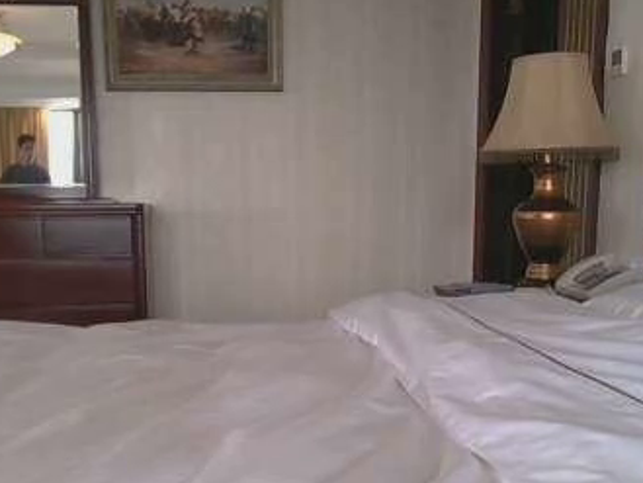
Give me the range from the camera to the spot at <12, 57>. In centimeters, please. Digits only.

344.5

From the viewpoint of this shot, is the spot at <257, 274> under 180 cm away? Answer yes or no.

No

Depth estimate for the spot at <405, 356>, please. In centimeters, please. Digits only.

115.4

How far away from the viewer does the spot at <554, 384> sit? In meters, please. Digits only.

0.875

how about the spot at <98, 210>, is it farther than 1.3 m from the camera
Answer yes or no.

Yes

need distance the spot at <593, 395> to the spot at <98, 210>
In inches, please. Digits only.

102.4

